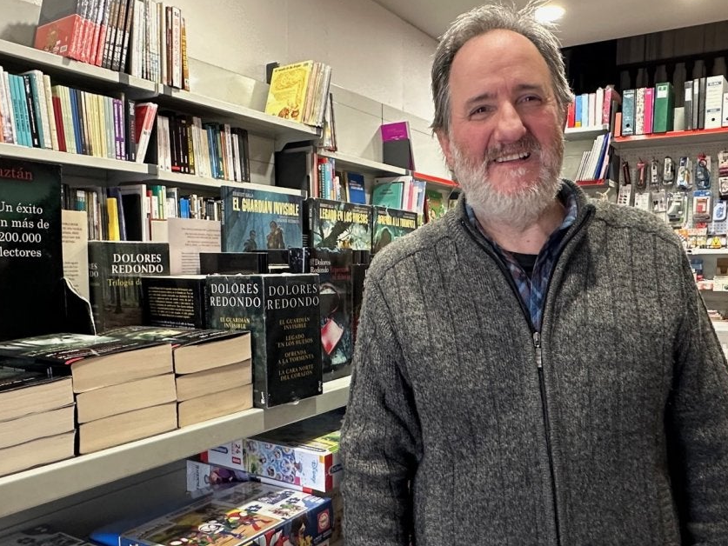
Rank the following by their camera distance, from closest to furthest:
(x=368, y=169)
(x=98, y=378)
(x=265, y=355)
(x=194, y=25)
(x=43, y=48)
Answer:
(x=98, y=378)
(x=265, y=355)
(x=43, y=48)
(x=194, y=25)
(x=368, y=169)

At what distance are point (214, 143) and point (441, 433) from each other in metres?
2.10

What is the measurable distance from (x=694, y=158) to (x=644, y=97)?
0.69 metres

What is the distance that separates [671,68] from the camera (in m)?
5.93

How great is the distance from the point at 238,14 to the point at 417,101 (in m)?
1.93

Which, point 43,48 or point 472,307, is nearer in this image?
point 472,307

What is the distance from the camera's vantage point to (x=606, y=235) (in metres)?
1.11

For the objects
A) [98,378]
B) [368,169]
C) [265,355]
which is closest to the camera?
[98,378]

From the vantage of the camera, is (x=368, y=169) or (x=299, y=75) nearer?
(x=299, y=75)

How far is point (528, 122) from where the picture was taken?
1.13 m

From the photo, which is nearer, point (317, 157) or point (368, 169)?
point (317, 157)

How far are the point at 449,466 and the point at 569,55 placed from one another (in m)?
5.91

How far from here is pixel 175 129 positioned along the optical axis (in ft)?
8.66

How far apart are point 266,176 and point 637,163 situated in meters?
3.31

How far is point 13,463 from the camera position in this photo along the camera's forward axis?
0.86 metres

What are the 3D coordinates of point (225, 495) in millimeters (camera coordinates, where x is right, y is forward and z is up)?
(-304, 1380, -494)

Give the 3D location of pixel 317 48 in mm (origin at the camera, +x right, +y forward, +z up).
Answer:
(-263, 3799, 1292)

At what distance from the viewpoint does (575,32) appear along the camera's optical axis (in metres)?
4.82

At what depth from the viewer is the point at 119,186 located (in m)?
2.42

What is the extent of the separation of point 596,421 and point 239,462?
0.84 meters

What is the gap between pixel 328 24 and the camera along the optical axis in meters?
3.89

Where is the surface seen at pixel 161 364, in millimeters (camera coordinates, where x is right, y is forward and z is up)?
(-332, 1050, -154)

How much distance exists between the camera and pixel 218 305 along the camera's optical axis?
1.23 metres
